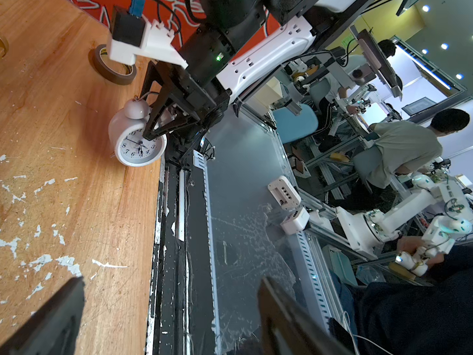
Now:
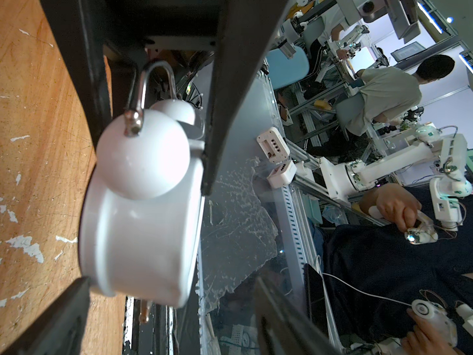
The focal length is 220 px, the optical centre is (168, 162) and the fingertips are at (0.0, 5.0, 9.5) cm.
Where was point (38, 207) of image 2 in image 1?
[80, 233]
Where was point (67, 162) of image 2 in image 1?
[103, 199]
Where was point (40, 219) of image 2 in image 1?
[81, 243]
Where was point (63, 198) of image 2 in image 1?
[99, 228]
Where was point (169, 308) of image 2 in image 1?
[186, 341]
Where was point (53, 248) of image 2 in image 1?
[89, 269]
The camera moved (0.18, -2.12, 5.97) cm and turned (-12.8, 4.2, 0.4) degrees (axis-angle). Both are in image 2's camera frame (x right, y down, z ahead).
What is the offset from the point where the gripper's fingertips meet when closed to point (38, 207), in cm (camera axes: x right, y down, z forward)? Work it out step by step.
In image 1: (80, 233)
Lens distortion: small
With the camera's turn undone = (80, 233) rotated by (12.8, -4.2, -0.4) degrees = (66, 184)
Shift in x = 66 - 38 = 28 px
Pixels from centre = 66 - 168 = -102 px
Depth = (focal length × move right - pixels from centre × move ahead) / shift = (220 × 0.18 - (-102) × 5.97) / 28 = (39.6 - (-608.94)) / 28 = 648.54 / 28 = 23.2 cm
Right of the camera ≈ -13.8 cm
Down from the camera ≈ 4.4 cm
Offset = (right, down, depth) - fingertips = (-13.8, 4.4, 23.2) - (0.0, 5.0, 9.5) = (-13.8, -0.6, 13.7) cm
Between the fingers? no
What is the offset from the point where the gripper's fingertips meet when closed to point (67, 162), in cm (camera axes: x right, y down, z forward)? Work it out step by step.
In image 1: (103, 199)
Lens distortion: small
With the camera's turn undone = (103, 199) rotated by (12.8, -4.2, -0.4) degrees = (86, 150)
Shift in x = 86 - 67 = 19 px
Pixels from centre = 86 - 168 = -82 px
Depth = (focal length × move right - pixels from centre × move ahead) / shift = (220 × 0.18 - (-82) × 5.97) / 19 = (39.6 - (-489.54)) / 19 = 529.14 / 19 = 27.8 cm
Right of the camera = (x - centre x) × depth / focal length = (67 - 168) × 27.8 / 220 = -12.8 cm
Down from the camera = (y - centre y) × depth / focal length = (162 - 162) × 27.8 / 220 = 0.0 cm
Offset = (right, down, depth) - fingertips = (-12.8, 0.0, 27.8) - (0.0, 5.0, 9.5) = (-12.8, -5.0, 18.3) cm
Between the fingers? no
